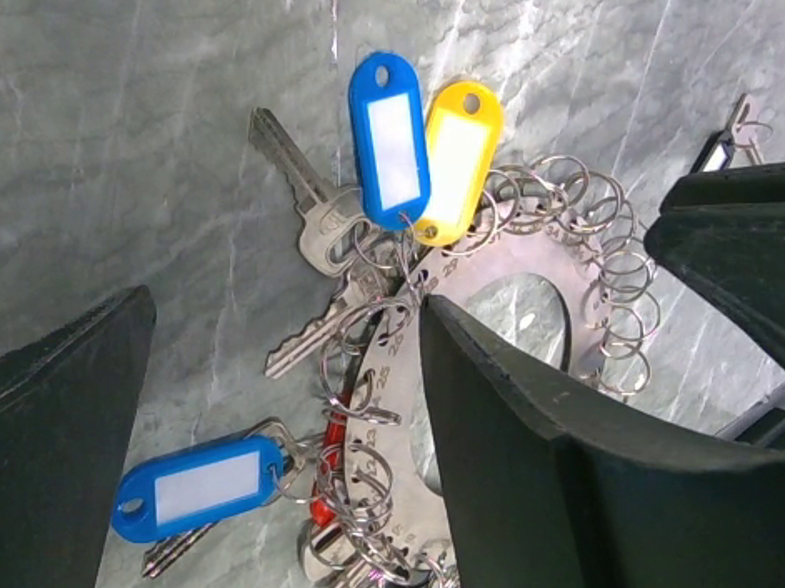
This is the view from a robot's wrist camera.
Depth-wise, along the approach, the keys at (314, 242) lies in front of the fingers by 2.8 centimetres.
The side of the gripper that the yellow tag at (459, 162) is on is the right.
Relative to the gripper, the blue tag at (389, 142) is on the right.
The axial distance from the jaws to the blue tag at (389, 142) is 4.9 centimetres.
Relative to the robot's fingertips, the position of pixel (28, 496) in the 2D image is lower.
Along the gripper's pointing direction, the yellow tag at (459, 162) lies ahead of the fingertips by 5.5 centimetres.
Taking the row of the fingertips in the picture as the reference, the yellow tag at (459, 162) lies above it.
